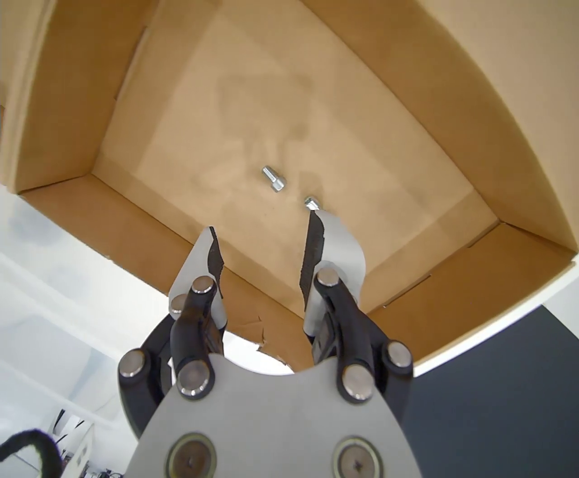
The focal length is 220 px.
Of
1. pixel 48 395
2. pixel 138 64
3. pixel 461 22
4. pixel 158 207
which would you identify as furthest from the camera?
pixel 48 395

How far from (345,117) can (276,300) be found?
0.596 feet

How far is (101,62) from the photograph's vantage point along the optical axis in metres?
0.133

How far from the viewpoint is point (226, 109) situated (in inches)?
6.26

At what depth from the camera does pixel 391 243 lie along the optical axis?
0.190 metres

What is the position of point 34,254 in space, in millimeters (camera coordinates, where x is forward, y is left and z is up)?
(249, 288, -26)

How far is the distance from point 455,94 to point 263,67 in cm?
11.8

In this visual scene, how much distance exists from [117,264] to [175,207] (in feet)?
0.219

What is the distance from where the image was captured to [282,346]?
0.639 feet

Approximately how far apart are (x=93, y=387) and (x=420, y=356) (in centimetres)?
37.8

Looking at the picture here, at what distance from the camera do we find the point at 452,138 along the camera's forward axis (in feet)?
0.439

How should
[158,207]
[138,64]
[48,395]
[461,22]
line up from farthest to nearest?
[48,395]
[158,207]
[138,64]
[461,22]

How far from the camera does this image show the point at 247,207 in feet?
0.627

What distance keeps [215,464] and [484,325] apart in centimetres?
18.8

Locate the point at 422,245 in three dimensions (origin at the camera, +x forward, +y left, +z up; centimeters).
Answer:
(18.7, -13.2, -1.2)

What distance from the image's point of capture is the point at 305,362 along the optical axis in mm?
198

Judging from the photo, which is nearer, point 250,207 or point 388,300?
point 250,207

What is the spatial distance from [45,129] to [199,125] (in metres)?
0.096

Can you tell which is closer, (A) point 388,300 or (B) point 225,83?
(B) point 225,83

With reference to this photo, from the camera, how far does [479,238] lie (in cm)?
17.7

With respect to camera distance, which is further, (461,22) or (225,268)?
(225,268)

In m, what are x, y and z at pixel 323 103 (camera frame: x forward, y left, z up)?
(0.150, -0.034, 0.091)

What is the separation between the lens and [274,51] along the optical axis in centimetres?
14.0
